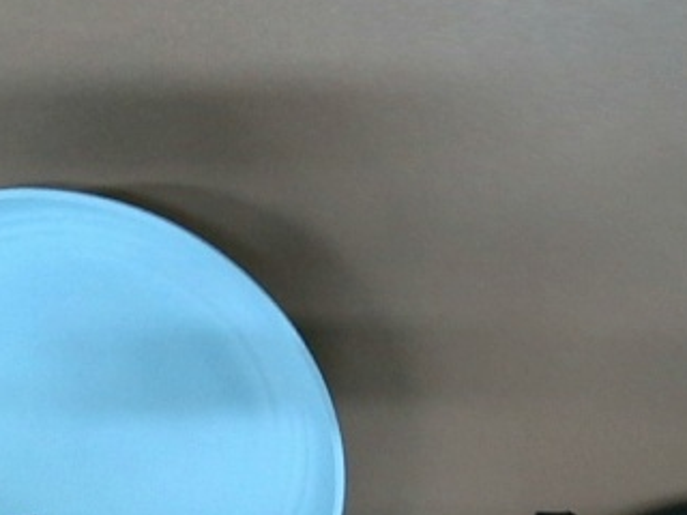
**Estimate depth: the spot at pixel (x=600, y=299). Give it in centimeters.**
around 29.6 cm

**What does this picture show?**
A light blue plate, partly cut off by the left and bottom edges, sits on a plain brownish-grey surface with soft shadows, and a bit of something dark shows at the bottom right.

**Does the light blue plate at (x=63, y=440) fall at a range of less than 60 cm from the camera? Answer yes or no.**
yes

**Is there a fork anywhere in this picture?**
No, no fork is visible.

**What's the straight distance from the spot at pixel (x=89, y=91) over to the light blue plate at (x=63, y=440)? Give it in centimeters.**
around 13.1 cm

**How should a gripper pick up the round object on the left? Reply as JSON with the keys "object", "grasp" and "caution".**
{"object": "light blue plate", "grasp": "pinch the rim on its visible right side", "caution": "keep it level and grip gently, in case it is breakable"}

